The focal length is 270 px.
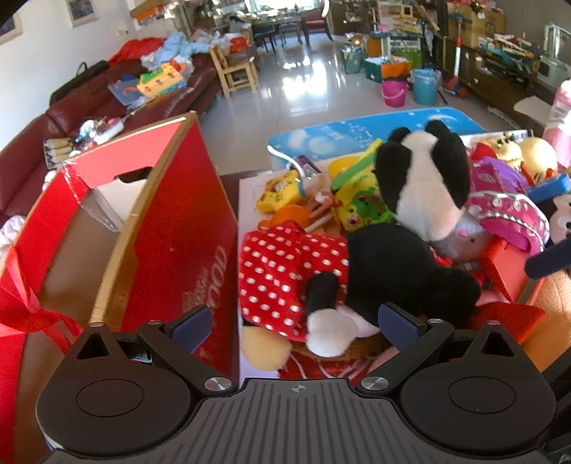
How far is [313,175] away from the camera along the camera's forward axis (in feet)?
1.45

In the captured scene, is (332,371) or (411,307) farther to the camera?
(332,371)

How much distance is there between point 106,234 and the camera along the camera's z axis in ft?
1.23

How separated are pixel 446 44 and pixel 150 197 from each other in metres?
2.85

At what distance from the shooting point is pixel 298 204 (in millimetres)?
434

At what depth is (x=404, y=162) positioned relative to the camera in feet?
0.65

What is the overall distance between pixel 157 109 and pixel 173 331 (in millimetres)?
1674

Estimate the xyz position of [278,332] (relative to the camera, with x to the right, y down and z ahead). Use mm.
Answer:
(-12, 63, 181)

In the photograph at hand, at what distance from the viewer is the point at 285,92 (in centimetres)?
214.1

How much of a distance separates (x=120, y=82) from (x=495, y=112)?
9.230 ft

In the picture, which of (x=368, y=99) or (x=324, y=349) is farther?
(x=368, y=99)

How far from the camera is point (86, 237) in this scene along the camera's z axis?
1.087 ft

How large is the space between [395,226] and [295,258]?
0.09 meters

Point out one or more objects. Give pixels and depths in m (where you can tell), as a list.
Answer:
- panda plush (425,178): 0.190 m
- red polka-dot dress (282,271): 0.190 m
- dark red sofa (89,104): 1.143 m
- red cardboard box (178,228)
- blue mat (375,129): 0.617 m

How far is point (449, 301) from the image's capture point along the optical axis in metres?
0.17

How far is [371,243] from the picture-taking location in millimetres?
205

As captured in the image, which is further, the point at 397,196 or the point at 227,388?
the point at 397,196

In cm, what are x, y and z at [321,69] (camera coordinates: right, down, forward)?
(27.8, -193.9, 252.9)
